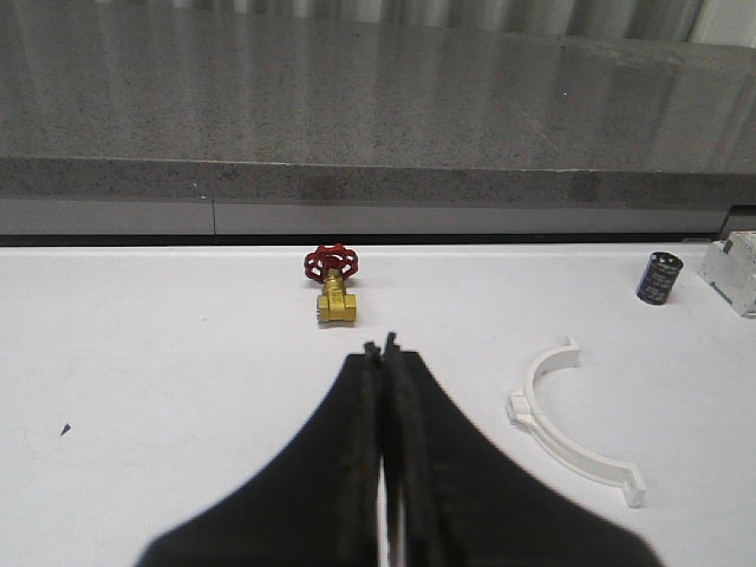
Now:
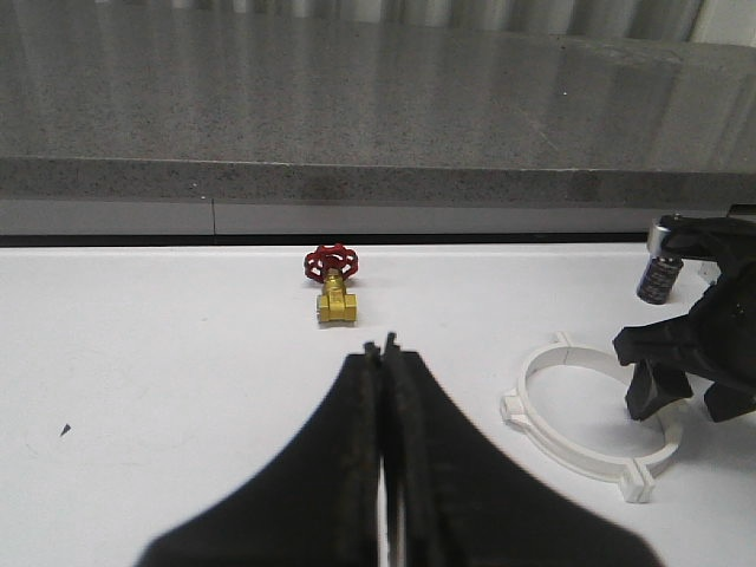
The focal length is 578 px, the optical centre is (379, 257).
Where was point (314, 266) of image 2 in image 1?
[314, 266]
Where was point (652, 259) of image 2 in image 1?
[652, 259]
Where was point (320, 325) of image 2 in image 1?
[320, 325]
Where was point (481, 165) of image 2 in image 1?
[481, 166]
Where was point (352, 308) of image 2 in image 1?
[352, 309]
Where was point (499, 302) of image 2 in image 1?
[499, 303]
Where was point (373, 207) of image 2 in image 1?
[374, 207]
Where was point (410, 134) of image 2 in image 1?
[410, 134]
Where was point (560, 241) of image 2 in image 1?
[560, 242]
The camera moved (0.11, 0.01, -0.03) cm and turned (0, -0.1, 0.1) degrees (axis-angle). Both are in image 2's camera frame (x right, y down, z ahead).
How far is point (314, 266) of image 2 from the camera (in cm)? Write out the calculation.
Same point in image 1: (314, 266)
Lens distortion: small
Corrected for the turn = (314, 266) rotated by (0, 0.1, -0.1) degrees = (315, 266)
Disparity in x = 315 - 314 = 1 px, too small to triangulate
Depth by eye ≈ 55.4 cm
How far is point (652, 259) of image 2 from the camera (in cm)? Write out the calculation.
Same point in image 1: (652, 259)
Lens distortion: small
Corrected for the turn = (652, 259) rotated by (0, 0.1, -0.1) degrees = (653, 259)
Disparity in x = 653 - 652 = 1 px, too small to triangulate
Depth by eye ≈ 57.1 cm
